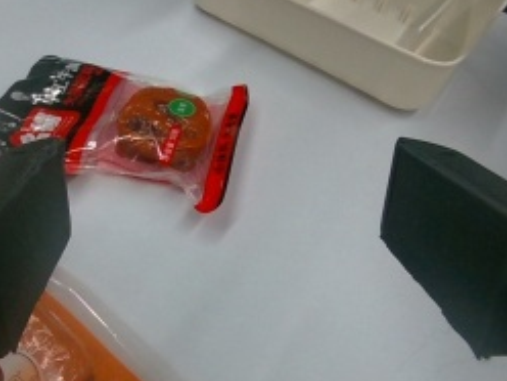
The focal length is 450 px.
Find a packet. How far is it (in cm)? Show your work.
Location: (144, 130)
Opposite edges: (7, 93), (234, 152)
Apparent span = √((234 - 7)² + (152 - 93)²) = 235 px
True span ≈ 15.2 cm
Depth = focal length × true span / apparent span = 450 × 15.2 / 235 = 29.1 cm
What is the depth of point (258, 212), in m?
0.265
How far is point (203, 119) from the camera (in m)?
0.279
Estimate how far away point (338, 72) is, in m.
0.335
